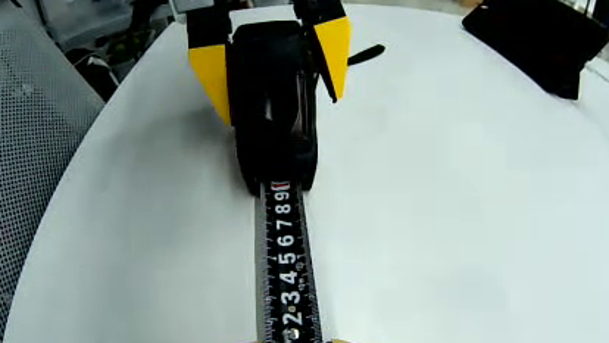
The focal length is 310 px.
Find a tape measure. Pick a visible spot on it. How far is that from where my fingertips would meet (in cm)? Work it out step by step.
Where the fingertips would meet: pixel (305, 332), depth: about 12.5 cm
Tape measure: pixel (291, 337), depth: about 11.7 cm
Ahead = object depth - fingertip depth = 11.7 - 12.5 = -0.8 cm
Right of the fingertips: about -0.6 cm
Down from the fingertips: about -0.2 cm
Distance = sqrt(ahead^2 + right^2 + down^2) = sqrt((-0.8)^2 + (-0.6)^2 + (-0.2)^2) = 1.0 cm
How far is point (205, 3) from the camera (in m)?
0.14
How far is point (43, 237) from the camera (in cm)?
16.4
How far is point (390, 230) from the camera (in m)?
0.16
